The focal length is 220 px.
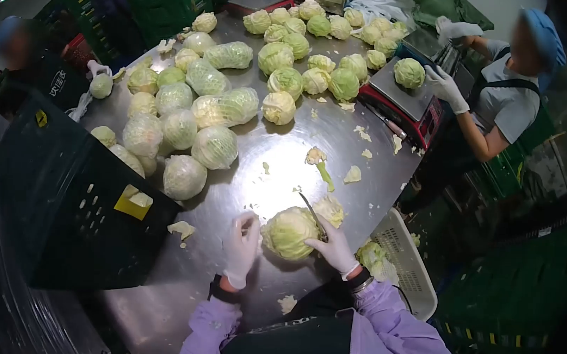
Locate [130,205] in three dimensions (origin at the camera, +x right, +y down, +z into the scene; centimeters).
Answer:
(-31.5, 6.1, 36.3)

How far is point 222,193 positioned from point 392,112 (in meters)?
0.64

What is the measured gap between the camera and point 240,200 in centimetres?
60.0

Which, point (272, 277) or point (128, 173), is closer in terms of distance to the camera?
point (128, 173)

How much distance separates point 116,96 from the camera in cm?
73.7

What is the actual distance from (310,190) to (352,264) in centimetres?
25.9

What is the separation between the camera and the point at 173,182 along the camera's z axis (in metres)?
0.49

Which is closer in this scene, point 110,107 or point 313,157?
point 313,157

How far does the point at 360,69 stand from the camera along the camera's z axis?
68.9 centimetres

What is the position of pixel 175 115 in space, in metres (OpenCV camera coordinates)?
(-0.285, -0.163, 0.507)

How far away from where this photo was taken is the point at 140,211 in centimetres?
40.4

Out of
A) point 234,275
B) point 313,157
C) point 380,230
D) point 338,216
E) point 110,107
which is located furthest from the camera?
point 380,230

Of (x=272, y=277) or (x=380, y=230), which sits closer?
(x=272, y=277)

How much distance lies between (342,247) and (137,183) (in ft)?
1.57

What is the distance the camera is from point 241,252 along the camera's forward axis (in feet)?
1.27

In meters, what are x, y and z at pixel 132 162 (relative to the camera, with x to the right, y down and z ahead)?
(-0.381, -0.037, 0.450)

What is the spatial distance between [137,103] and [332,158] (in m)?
0.66

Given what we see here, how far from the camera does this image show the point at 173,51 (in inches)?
32.04

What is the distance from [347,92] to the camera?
680 mm

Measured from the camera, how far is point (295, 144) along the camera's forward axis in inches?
26.04

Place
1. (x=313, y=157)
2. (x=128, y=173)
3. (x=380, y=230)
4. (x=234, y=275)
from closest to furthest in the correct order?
(x=234, y=275) → (x=128, y=173) → (x=313, y=157) → (x=380, y=230)

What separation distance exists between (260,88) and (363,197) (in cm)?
57.6

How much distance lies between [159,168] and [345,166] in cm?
57.9
